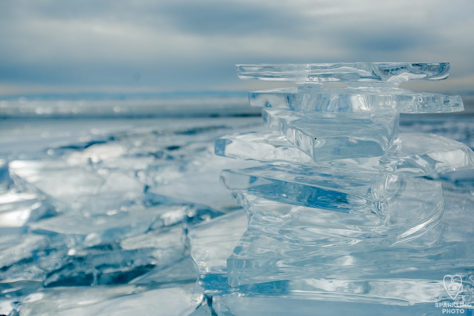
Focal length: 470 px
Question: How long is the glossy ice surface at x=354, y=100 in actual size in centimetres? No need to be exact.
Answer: approx. 28 centimetres

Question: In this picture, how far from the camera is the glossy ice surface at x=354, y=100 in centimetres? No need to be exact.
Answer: approx. 61 centimetres

